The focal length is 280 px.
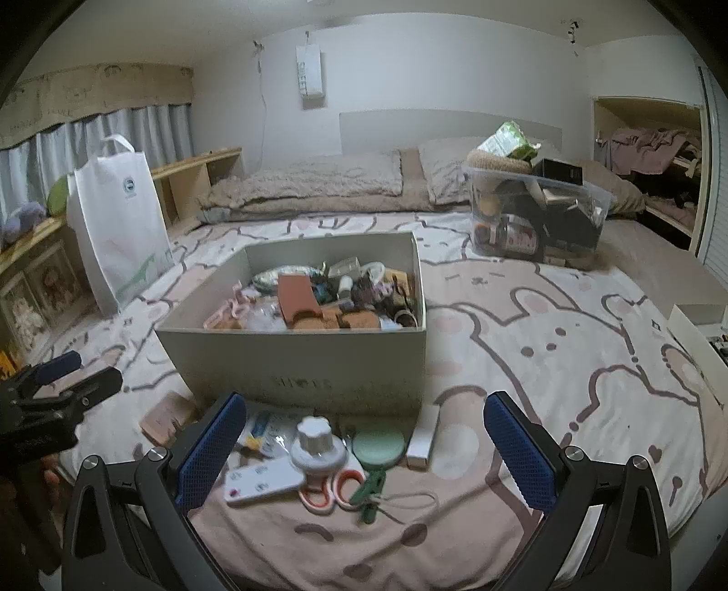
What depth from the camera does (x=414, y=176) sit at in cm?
104.9

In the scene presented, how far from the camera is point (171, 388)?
32.9 centimetres

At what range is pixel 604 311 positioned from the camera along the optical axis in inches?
15.01

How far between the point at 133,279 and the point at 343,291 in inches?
22.58

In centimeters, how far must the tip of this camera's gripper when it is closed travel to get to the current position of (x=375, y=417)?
17.3

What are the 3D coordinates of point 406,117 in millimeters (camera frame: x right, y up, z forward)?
(189, 931, 1090)

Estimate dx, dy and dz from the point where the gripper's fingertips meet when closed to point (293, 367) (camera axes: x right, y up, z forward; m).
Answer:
(-0.071, -0.015, 0.128)

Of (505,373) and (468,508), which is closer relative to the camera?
(468,508)

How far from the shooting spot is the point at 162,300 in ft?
1.766

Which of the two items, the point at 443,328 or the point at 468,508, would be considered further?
the point at 443,328

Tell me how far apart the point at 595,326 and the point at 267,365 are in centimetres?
48.9

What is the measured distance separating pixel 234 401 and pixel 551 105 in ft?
5.572

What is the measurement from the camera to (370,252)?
1.499ft

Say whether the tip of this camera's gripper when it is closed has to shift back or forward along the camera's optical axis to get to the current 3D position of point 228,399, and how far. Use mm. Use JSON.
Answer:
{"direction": "back", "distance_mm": 33}

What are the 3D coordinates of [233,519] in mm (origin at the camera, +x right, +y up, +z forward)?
(-122, -189, 182)

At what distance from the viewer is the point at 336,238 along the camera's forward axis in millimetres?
452

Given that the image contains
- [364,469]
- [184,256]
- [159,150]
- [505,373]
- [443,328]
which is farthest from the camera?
[159,150]

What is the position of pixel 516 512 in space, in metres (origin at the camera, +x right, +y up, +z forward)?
(0.127, -0.169, 0.168)

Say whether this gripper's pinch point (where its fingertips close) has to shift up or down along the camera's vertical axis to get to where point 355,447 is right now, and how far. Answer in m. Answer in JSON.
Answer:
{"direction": "down", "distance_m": 0.091}

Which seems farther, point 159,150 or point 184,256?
point 159,150

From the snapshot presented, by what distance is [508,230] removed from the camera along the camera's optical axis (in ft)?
1.836

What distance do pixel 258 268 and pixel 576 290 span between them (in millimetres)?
629

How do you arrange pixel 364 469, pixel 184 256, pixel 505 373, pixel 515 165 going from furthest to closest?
pixel 184 256, pixel 515 165, pixel 505 373, pixel 364 469

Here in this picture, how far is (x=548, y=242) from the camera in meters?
0.532

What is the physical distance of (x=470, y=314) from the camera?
426 mm

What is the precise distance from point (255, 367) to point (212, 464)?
20.1 centimetres

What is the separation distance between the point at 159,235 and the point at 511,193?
0.903 metres
